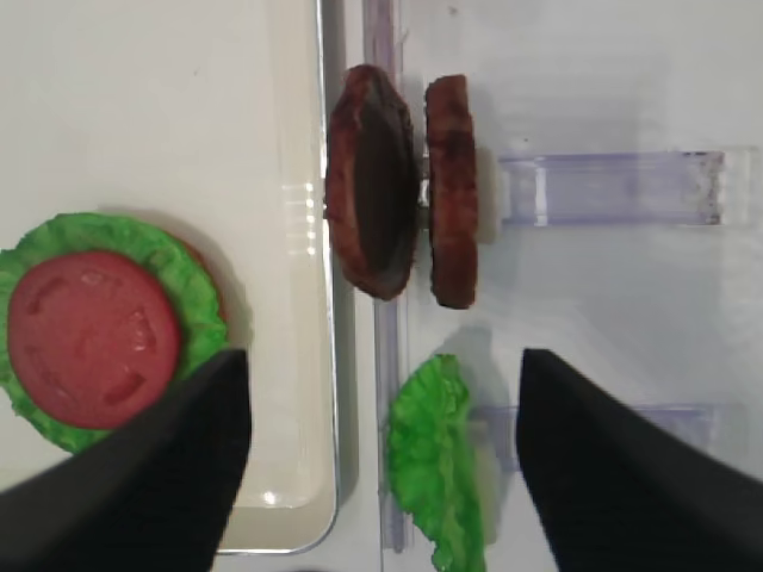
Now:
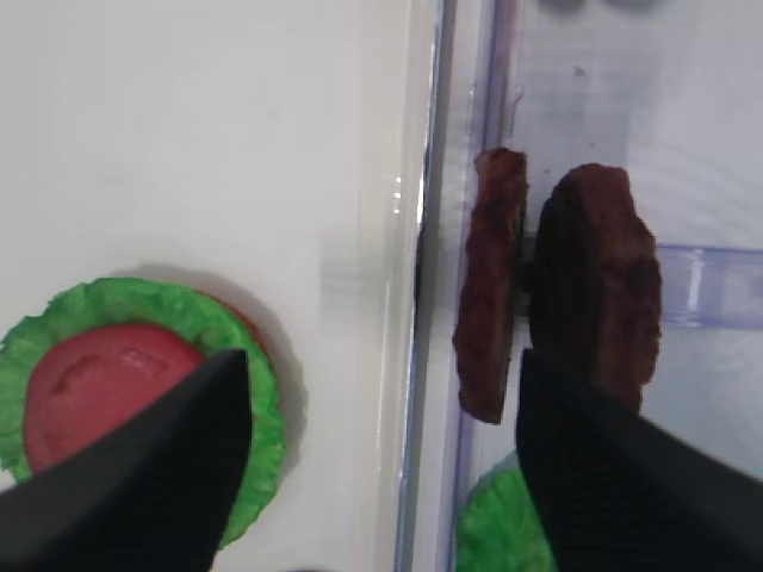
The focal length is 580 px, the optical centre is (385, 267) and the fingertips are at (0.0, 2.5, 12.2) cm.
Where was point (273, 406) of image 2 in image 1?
[214, 314]
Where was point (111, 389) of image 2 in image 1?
[76, 306]
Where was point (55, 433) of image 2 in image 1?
[34, 346]
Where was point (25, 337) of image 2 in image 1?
[3, 269]
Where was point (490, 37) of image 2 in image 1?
out of view
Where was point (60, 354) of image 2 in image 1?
[31, 279]
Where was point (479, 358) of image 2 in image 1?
[339, 223]
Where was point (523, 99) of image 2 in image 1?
[409, 39]
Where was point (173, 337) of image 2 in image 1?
[125, 260]
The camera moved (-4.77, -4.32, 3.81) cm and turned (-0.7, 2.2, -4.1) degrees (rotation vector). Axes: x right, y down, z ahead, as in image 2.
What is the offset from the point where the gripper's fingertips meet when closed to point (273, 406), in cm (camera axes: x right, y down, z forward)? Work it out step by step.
Same point in image 1: (214, 314)
Lens distortion: small
Without the rotation = (214, 314) rotated by (0.7, -2.2, 4.1) degrees = (187, 294)
Parallax in y = 294 − 406 = -112 px
Pixels from centre = 294 − 267 = 27 px
Depth = (focal length × move down − pixels from centre × move ahead) / parallax = (580 × (-4.32) − 27 × 3.81) / (-112) = (-2505.6 − 102.87) / (-112) = -2608.47 / (-112) = 23.3 cm
Right of the camera = (x − centre x) × depth / focal length = (273 − 385) × 23.3 / 580 = -4.5 cm
Down from the camera = (y − centre y) × depth / focal length = (406 − 267) × 23.3 / 580 = 5.6 cm
Offset = (right, down, depth) − fingertips = (-4.5, 5.6, 23.3) − (0.0, 2.5, 12.2) = (-4.5, 3.1, 11.1) cm
Between the fingers? no
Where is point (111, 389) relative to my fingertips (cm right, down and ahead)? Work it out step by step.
Same point in image 1: (76, 306)
Lens distortion: small
Without the rotation = (76, 306) rotated by (0.7, -2.2, 4.1) degrees = (45, 276)
Parallax in y = 276 − 389 = -113 px
Pixels from centre = 276 − 267 = 9 px
Depth = (focal length × move down − pixels from centre × move ahead) / parallax = (580 × (-4.32) − 9 × 3.81) / (-113) = (-2505.6 − 34.29) / (-113) = -2539.89 / (-113) = 22.5 cm
Right of the camera = (x − centre x) × depth / focal length = (111 − 385) × 22.5 / 580 = -10.6 cm
Down from the camera = (y − centre y) × depth / focal length = (389 − 267) × 22.5 / 580 = 4.7 cm
Offset = (right, down, depth) − fingertips = (-10.6, 4.7, 22.5) − (0.0, 2.5, 12.2) = (-10.6, 2.2, 10.3) cm
Between the fingers? no
